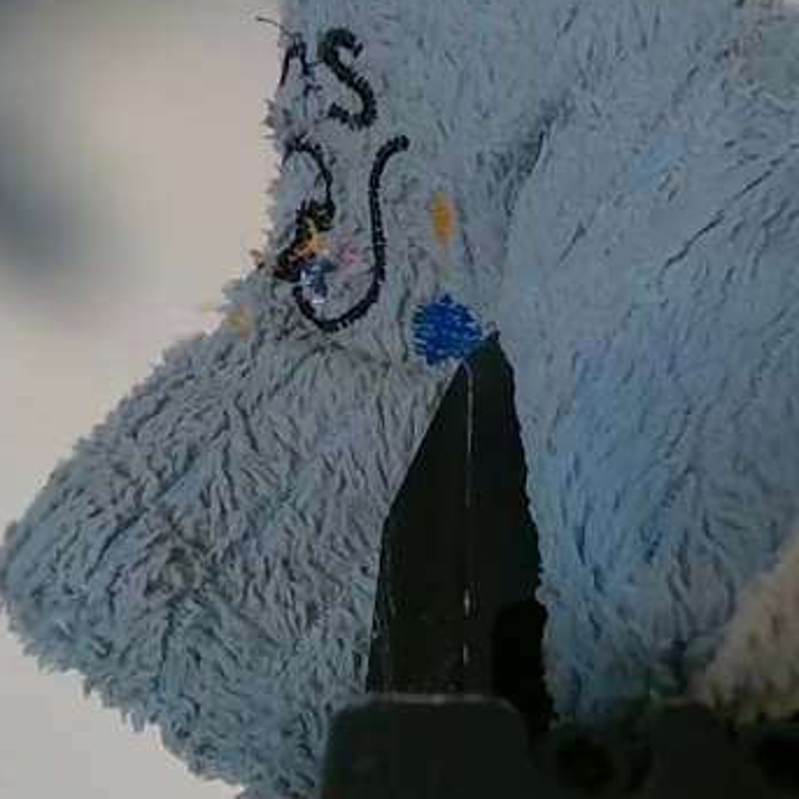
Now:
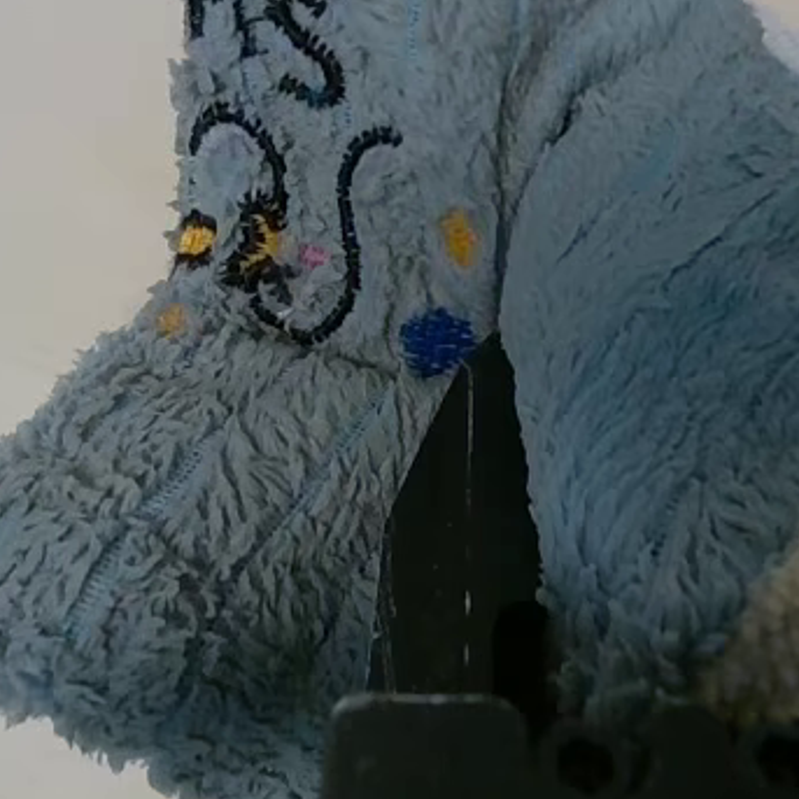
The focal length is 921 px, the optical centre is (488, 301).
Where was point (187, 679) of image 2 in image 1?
moved
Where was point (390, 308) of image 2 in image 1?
moved
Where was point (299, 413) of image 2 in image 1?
moved
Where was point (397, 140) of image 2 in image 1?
moved
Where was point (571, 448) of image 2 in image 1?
moved
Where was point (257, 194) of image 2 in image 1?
moved
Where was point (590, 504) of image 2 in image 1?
moved
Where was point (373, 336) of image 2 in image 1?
moved
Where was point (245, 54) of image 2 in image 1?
moved
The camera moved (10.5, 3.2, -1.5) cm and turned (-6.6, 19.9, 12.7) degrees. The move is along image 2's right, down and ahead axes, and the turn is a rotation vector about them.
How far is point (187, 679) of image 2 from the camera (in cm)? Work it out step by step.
In image 1: it moved, so can't triangulate
Depth by eye ≈ 10.7 cm
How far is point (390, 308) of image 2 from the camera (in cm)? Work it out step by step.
In image 1: it moved, so can't triangulate
Depth by eye ≈ 13.0 cm
